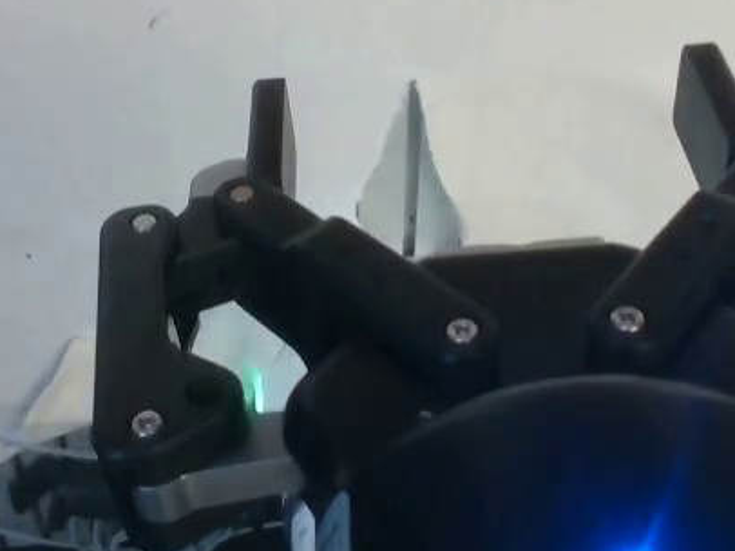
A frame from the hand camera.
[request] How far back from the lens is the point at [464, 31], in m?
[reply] approximately 0.638 metres
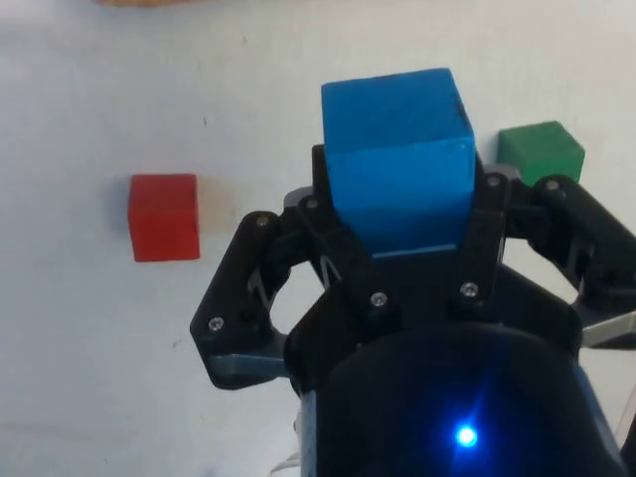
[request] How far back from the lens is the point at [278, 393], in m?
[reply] approximately 0.677 metres
